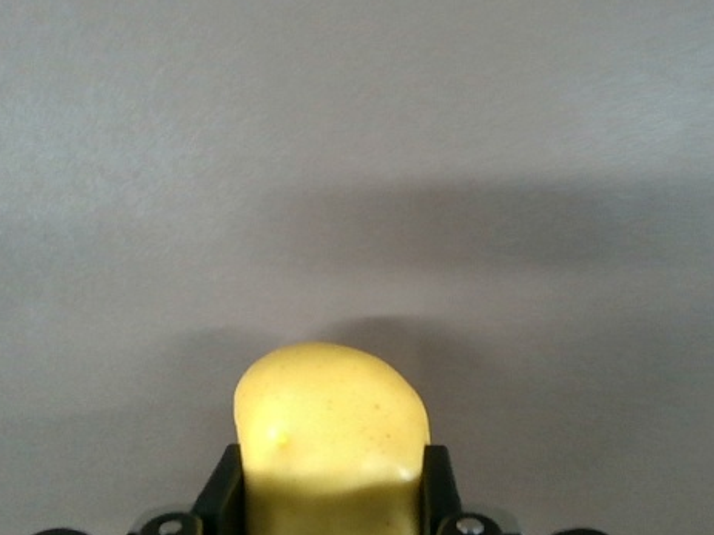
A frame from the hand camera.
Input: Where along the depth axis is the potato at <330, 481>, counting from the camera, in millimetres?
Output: 132 mm.
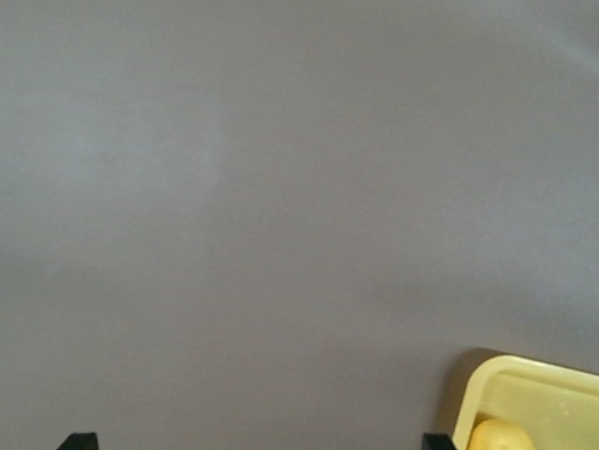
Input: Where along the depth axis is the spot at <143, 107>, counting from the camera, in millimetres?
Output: 500 mm.
